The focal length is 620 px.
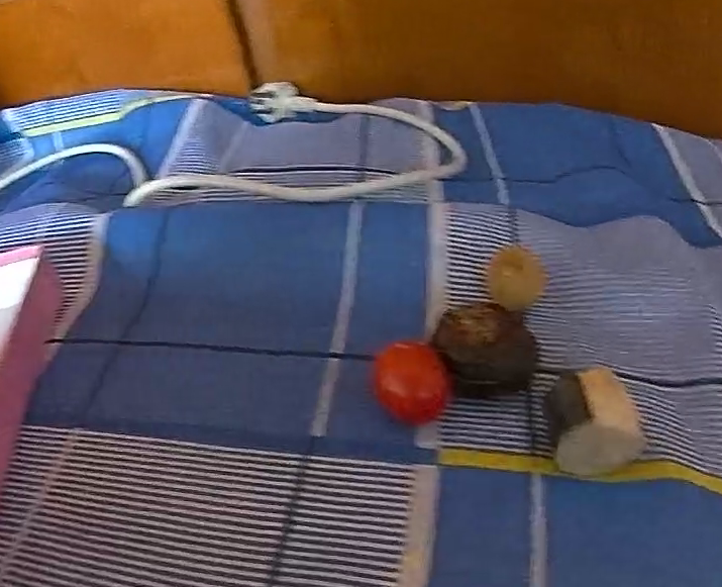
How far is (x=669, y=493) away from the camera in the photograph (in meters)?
0.19

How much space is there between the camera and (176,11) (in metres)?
0.43

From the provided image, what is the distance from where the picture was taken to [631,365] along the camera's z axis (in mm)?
236

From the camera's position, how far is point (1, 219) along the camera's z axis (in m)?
0.34

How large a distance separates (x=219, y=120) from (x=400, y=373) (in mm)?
291

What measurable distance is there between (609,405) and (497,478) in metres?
0.04

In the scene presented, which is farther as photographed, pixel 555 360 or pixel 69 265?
pixel 69 265

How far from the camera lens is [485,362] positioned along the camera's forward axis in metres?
0.21

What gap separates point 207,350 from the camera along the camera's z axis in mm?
254

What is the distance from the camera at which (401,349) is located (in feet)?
0.72

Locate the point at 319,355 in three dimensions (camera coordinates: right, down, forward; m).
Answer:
(-0.017, 0.025, 0.248)

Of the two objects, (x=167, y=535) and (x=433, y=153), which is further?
(x=433, y=153)

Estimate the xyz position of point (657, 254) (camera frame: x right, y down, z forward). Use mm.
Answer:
(146, -28, 282)

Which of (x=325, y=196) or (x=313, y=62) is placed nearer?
(x=325, y=196)

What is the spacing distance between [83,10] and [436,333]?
15.36 inches

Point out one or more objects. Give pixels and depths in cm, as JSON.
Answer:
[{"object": "small yellowish fruit", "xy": [516, 277], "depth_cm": 25.8}, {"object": "dark round fruit", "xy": [486, 351], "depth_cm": 21.8}, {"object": "red tomato", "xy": [412, 381], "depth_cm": 20.9}]

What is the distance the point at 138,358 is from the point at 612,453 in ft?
0.62

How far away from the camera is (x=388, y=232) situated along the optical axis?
0.970 ft
